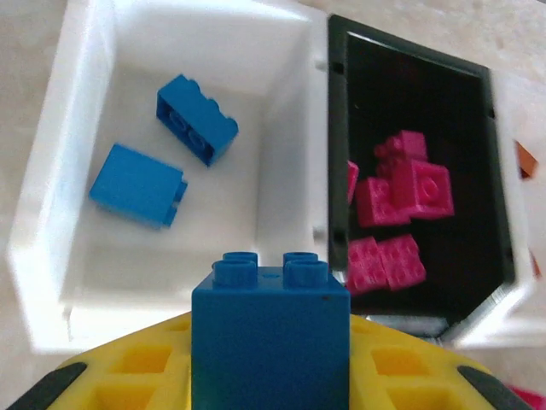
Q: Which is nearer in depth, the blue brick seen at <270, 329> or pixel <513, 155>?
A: The blue brick seen at <270, 329>
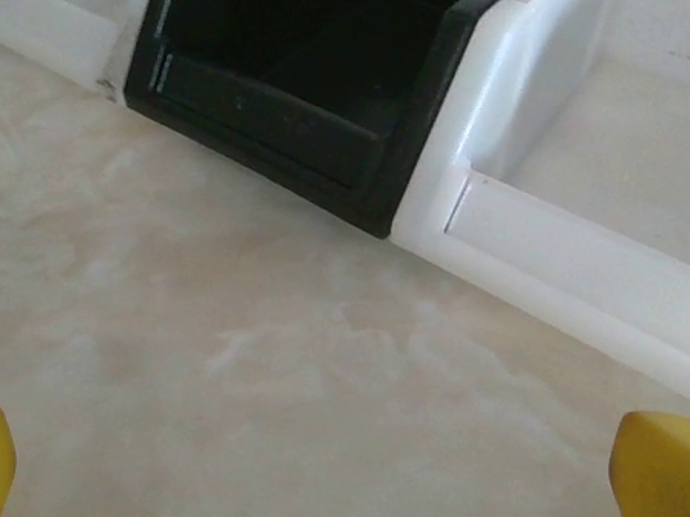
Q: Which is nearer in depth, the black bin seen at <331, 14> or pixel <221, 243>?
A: Pixel <221, 243>
